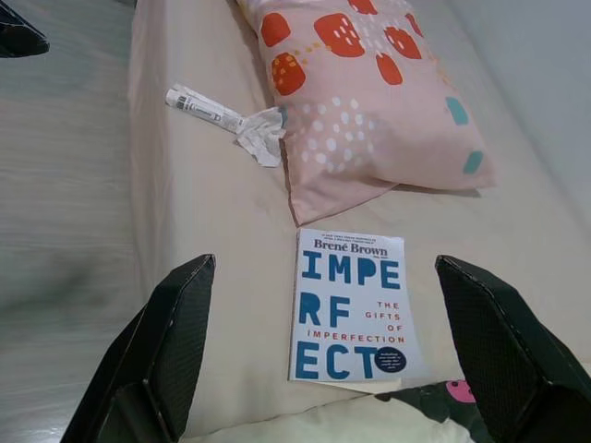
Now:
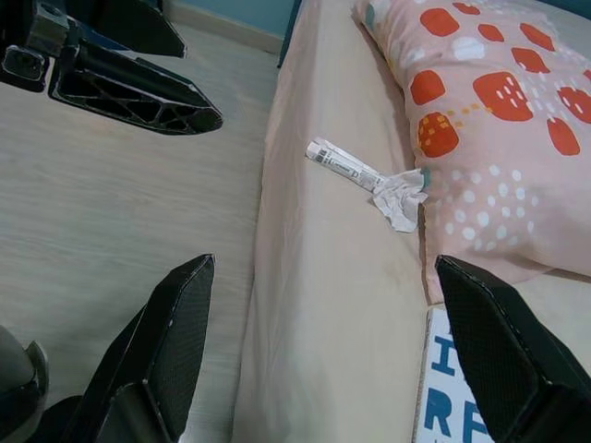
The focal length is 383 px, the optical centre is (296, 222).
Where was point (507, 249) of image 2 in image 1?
[355, 170]
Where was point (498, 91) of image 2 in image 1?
[335, 31]
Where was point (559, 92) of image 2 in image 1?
[385, 31]
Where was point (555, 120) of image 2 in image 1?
[382, 55]
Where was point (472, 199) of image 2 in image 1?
[320, 128]
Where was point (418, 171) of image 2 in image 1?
[276, 109]
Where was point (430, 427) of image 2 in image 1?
[304, 322]
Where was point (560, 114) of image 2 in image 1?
[386, 50]
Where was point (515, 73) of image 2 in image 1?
[349, 14]
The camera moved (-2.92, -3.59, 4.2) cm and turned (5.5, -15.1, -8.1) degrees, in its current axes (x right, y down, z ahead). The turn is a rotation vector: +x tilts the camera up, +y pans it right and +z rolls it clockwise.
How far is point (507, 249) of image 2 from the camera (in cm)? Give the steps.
Match in image 1: (355, 170)
Lens distortion: small
With the camera's turn undone = (355, 170) rotated by (-5.5, 15.1, 8.1) degrees = (469, 221)
Shift in x = 469 - 507 = -38 px
Pixels from centre = 469 - 296 = 173 px
Depth = (focal length · move right - pixels from centre · move ahead) / shift = (383 · (-2.92) - 173 · 4.2) / (-38) = (-1118.36 - 726.6) / (-38) = -1844.96 / (-38) = 48.6 cm
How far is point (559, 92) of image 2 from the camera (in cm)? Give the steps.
Match in image 1: (385, 31)
Lens distortion: small
With the camera's turn undone = (385, 31) rotated by (-5.5, 15.1, 8.1) degrees = (521, 79)
Shift in x = 521 - 559 = -38 px
Pixels from centre = 521 - 296 = 225 px
Depth = (focal length · move right - pixels from centre · move ahead) / shift = (383 · (-2.92) - 225 · 4.2) / (-38) = (-1118.36 - 945) / (-38) = -2063.36 / (-38) = 54.3 cm
